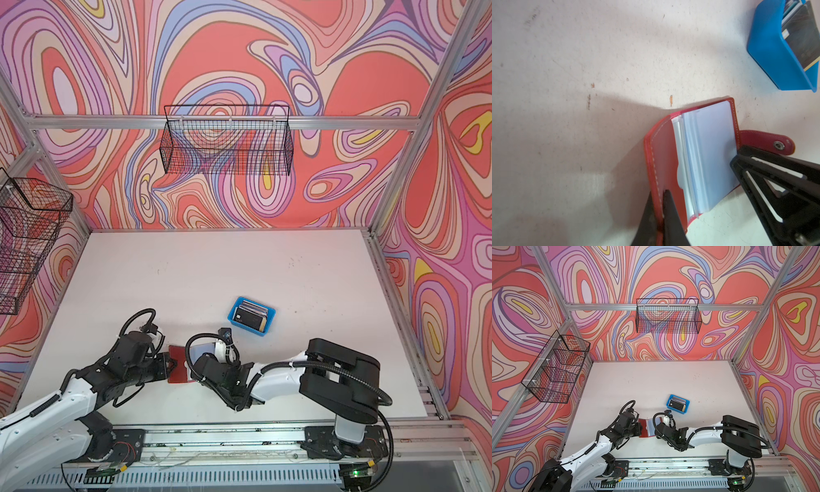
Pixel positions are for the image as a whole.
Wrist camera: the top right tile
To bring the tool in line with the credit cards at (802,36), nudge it right.
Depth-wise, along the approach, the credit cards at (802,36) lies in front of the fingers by 5.4 inches.
